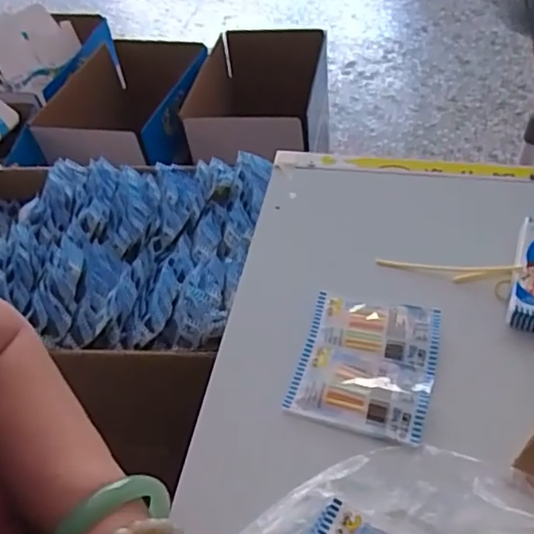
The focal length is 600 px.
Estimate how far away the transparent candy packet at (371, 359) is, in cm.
47.2
